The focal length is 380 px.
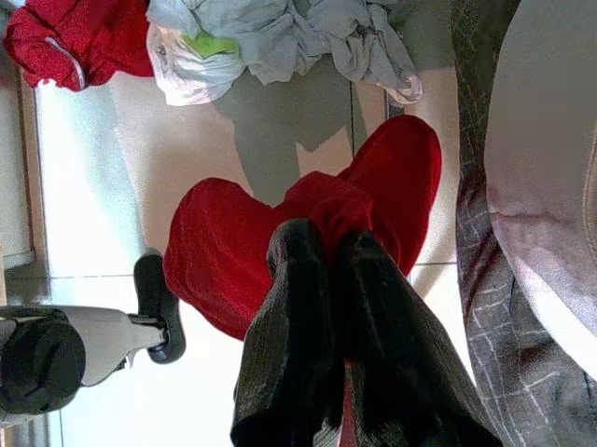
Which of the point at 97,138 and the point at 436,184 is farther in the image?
the point at 97,138

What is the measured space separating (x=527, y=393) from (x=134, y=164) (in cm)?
62.1

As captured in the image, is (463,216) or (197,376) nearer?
(463,216)

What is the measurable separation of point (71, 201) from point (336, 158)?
0.47m

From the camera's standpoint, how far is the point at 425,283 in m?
0.59

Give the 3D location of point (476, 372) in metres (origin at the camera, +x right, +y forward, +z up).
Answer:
(0.113, 0.235, -0.100)

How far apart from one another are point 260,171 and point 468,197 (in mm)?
394

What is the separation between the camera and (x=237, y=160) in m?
0.61

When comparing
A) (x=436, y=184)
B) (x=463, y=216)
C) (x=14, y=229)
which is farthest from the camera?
(x=14, y=229)

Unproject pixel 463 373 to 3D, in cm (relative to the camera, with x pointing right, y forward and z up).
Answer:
(2.7, 6.1, -2.6)

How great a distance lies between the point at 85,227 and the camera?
659mm

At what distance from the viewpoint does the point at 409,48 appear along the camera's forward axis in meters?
0.54

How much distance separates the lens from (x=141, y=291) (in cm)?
63.3

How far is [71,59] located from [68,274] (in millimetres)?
365

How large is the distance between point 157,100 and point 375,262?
628 millimetres

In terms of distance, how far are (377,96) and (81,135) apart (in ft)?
1.64

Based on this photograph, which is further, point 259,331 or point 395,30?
point 395,30

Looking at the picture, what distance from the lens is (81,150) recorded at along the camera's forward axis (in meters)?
0.65

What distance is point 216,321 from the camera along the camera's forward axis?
19.0 cm

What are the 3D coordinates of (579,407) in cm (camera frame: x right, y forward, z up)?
(14.3, 18.8, -9.7)

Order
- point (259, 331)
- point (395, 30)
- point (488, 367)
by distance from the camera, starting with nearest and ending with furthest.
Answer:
point (259, 331), point (488, 367), point (395, 30)

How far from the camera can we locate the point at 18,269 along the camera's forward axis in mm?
673

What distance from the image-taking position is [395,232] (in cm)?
14.2
